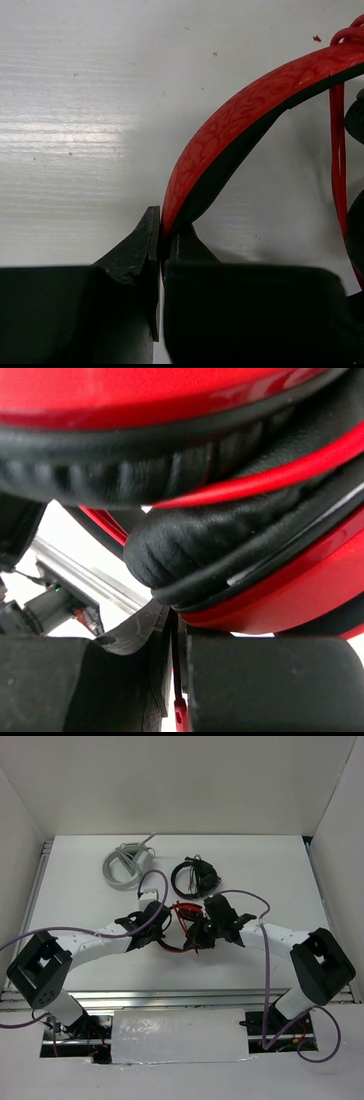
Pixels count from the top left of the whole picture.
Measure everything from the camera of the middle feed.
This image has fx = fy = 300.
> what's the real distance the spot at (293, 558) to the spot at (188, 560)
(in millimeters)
Estimated: 24 millimeters.
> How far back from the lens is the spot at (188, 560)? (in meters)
About 0.072 meters from the camera.
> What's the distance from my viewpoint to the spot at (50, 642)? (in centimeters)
Close to 3.4 centimeters.
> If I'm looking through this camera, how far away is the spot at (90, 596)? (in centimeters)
Approximately 44.4 centimeters.
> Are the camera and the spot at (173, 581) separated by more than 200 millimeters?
no
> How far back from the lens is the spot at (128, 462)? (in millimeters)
About 55 millimeters.
